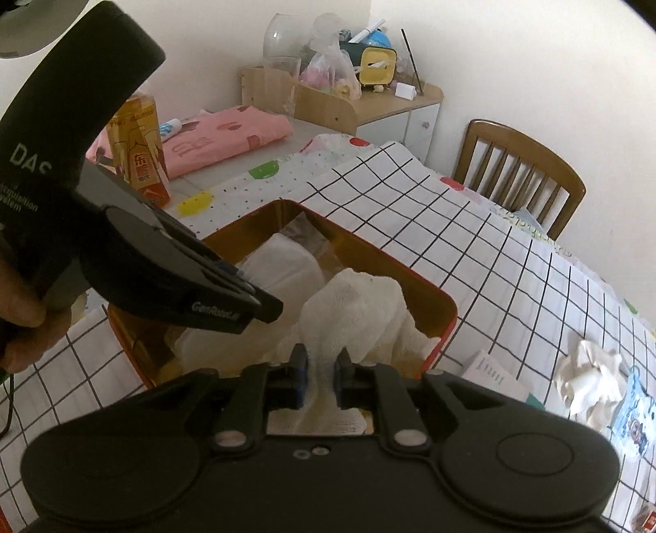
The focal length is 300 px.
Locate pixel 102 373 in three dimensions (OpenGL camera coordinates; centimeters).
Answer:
(-17.9, -7.7, -19.3)

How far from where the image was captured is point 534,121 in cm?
72.0

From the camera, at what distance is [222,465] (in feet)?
0.157

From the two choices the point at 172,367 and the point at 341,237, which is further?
the point at 341,237

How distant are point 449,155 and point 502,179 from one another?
0.722 feet

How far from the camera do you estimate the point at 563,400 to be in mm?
206

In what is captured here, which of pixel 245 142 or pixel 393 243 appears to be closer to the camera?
pixel 393 243

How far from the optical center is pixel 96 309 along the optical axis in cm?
22.7

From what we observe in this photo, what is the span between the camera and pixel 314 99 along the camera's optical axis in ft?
1.781

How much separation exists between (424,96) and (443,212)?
69.1cm

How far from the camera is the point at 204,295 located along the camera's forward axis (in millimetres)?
98

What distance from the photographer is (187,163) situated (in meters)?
0.402

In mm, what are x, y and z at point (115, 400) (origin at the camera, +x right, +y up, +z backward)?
(-159, -93, -182)

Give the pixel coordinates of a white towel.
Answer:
(352, 303)

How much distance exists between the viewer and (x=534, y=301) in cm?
29.0

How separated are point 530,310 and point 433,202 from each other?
198 millimetres

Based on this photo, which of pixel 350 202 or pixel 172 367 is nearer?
pixel 172 367

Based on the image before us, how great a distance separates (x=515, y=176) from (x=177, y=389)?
1.088 m
